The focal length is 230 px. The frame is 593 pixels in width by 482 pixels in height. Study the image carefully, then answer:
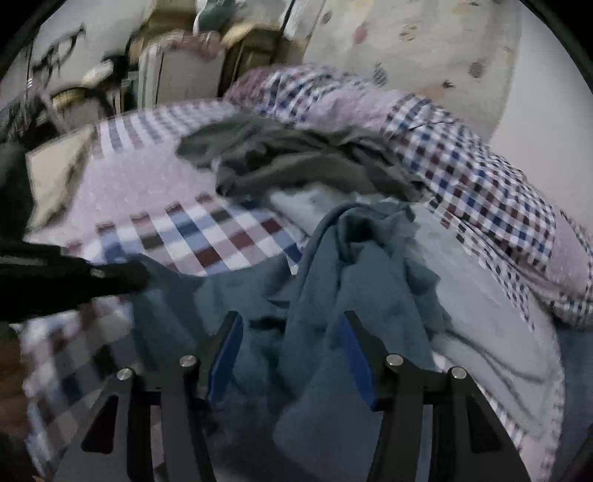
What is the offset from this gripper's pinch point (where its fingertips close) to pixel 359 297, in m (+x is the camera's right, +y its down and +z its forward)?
(0.045, -0.008, 0.021)

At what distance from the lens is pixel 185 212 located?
0.276 m

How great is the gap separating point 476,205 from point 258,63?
121.0 cm

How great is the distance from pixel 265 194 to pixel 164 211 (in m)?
0.139

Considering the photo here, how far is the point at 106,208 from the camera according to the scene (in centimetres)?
22.5

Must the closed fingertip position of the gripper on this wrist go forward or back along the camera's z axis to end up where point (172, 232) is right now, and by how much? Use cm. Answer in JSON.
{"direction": "forward", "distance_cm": 11.6}

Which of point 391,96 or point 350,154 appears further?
point 391,96

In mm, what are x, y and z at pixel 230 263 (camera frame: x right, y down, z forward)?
(-68, 7, 243)

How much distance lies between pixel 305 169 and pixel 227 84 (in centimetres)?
107.4

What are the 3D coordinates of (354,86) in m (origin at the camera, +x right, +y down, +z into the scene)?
(0.215, -0.588, 0.603)

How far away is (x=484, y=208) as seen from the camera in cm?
43.6

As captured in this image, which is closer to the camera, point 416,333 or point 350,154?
point 416,333

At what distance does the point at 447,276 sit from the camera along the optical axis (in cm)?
30.8

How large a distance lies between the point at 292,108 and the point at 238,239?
0.573 meters

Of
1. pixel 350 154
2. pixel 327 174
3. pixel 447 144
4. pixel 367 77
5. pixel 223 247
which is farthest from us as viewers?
pixel 367 77

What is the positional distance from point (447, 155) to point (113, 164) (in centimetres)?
75.9

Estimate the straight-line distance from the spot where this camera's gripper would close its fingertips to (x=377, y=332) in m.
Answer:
0.057

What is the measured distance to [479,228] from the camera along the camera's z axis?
18.03 inches

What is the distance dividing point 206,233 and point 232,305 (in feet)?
0.426

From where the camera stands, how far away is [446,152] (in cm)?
45.4

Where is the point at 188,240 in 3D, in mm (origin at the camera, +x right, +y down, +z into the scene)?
(-121, -19, 246)

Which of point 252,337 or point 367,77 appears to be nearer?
point 252,337

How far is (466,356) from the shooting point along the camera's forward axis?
0.210 meters

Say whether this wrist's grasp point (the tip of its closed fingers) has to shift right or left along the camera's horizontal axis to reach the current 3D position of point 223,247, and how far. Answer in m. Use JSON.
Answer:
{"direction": "left", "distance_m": 0.080}

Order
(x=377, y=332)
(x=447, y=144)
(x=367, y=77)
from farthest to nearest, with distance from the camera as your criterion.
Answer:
(x=367, y=77), (x=447, y=144), (x=377, y=332)

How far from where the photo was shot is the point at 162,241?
0.752 ft

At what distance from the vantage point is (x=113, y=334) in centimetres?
13.9
